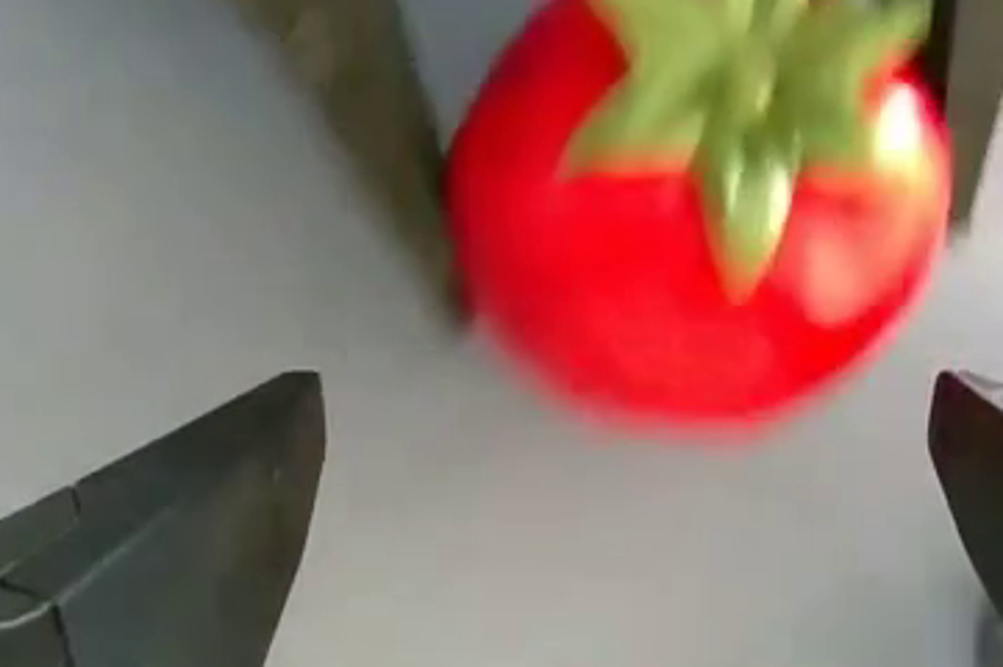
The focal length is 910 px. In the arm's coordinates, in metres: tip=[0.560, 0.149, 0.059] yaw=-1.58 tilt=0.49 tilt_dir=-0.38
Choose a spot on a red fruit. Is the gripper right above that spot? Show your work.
Red fruit: at (701, 162)
Spot straight below the gripper: (643, 422)
Error right in the picture ~ 0.003 m
Error up in the picture ~ 0.030 m
Picture right, in the arm's axes = (cos(yaw), sin(yaw)) = (cos(-1.58), sin(-1.58)) = (-0.009, -1.000)
Picture up, in the arm's axes = (-sin(yaw), cos(yaw)) = (1.000, -0.009)
Move = error right * picture right + error up * picture up = 0.003 * (-0.009, -1.000) + 0.030 * (1.000, -0.009) = (0.030, -0.003) m
New position = tip + move = (0.560, 0.149) + (0.030, -0.003) = (0.590, 0.146) m
Distance to move = sqrt(0.030**2 + (-0.003)**2) = 0.030 m
Lined up (within 0.02 m)? 0.030 >= 0.02, so no
